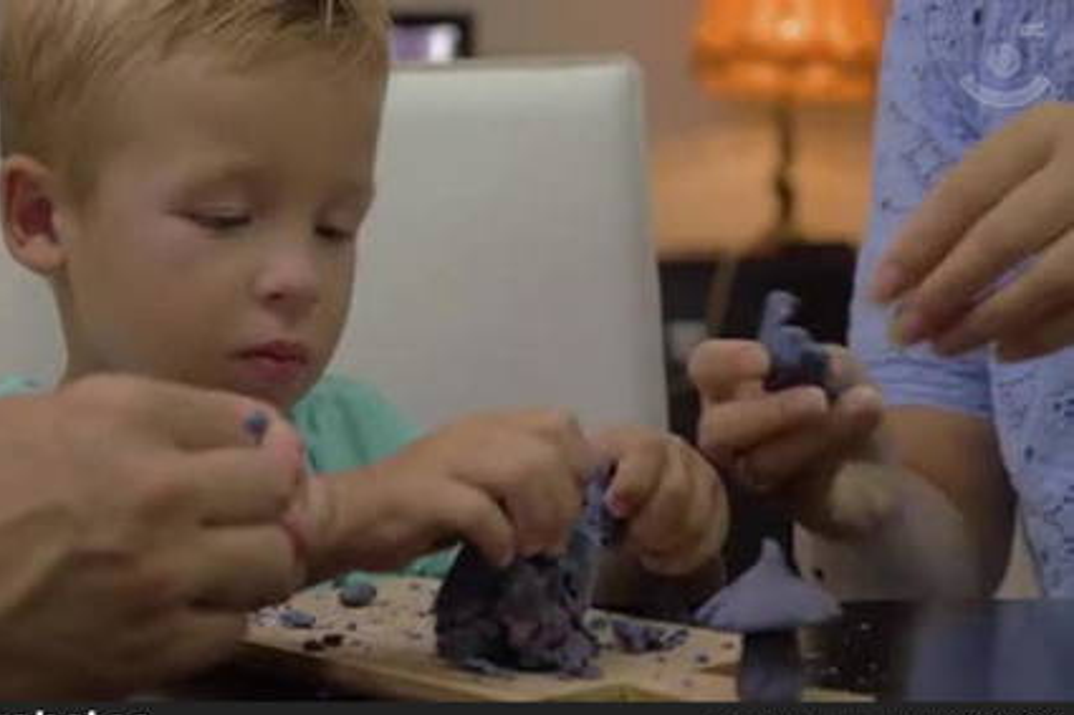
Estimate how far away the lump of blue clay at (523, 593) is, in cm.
102.9
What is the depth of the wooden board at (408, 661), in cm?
101.5
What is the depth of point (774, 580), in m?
0.959
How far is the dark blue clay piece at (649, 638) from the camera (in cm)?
105.7
